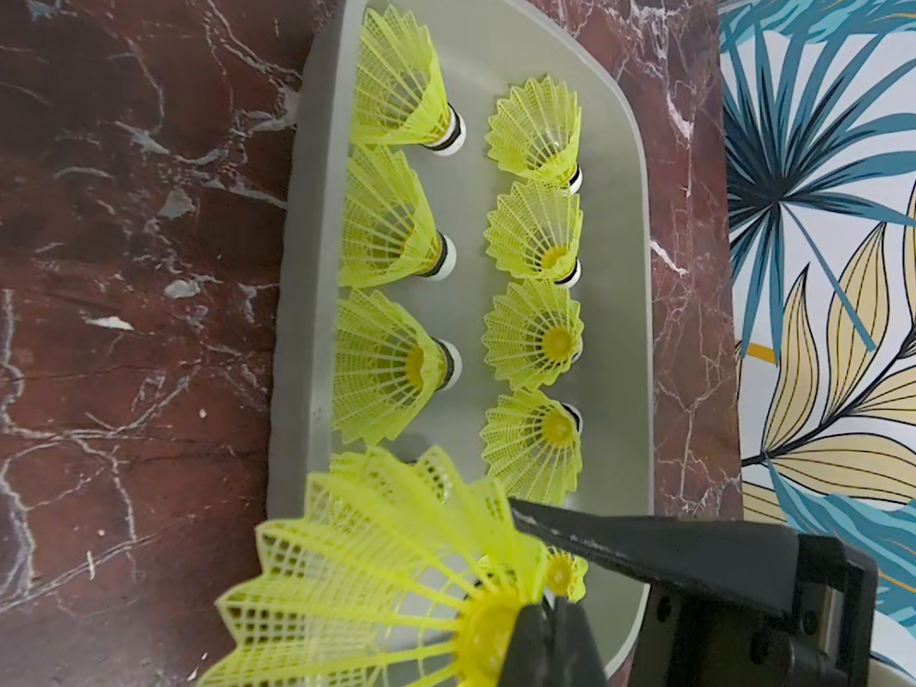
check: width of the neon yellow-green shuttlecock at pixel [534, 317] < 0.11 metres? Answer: Yes
